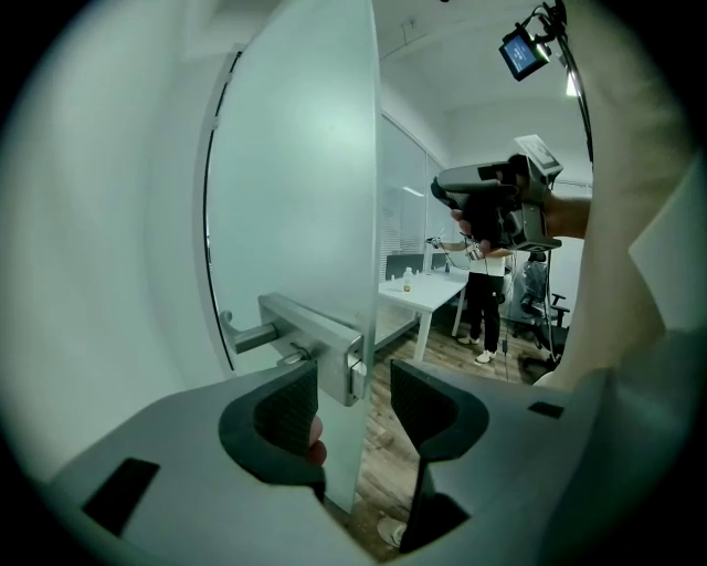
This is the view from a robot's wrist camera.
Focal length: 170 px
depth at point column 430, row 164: 178 centimeters
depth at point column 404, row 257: 163 centimeters
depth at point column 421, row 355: 107 centimeters
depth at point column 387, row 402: 102 centimeters
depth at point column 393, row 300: 111 centimeters
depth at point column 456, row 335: 184 centimeters
